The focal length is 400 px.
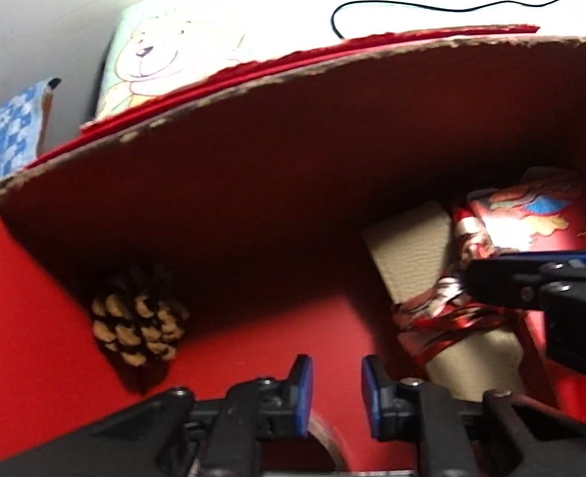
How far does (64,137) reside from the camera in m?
0.574

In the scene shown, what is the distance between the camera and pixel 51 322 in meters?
0.151

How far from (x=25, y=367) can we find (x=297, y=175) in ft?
0.459

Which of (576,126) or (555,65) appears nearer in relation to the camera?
(555,65)

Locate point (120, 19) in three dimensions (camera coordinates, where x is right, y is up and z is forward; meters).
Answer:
(-0.224, 0.276, 0.416)

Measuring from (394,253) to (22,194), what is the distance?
174mm

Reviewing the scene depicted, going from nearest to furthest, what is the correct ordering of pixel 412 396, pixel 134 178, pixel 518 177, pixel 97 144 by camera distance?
pixel 412 396, pixel 97 144, pixel 134 178, pixel 518 177

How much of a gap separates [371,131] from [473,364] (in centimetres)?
11.4

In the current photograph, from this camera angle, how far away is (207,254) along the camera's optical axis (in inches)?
8.40

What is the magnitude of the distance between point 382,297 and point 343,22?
271 millimetres

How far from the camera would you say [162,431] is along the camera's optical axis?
7.4 cm

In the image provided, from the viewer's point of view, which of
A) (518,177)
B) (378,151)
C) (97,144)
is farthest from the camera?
(518,177)

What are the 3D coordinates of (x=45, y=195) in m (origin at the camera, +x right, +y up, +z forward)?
(-0.099, 0.019, 0.137)

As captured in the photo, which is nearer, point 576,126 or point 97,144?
point 97,144

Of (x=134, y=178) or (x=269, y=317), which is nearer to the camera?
(x=134, y=178)

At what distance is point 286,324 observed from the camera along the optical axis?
0.720ft

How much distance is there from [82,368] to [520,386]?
0.203 m

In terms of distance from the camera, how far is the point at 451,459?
0.193 ft

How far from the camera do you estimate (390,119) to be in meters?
0.157

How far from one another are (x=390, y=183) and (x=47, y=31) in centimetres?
51.6

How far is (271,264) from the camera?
0.770 feet

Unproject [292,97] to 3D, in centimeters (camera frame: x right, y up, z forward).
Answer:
(-0.1, 5.0, 13.6)

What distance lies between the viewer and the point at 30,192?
0.132 m
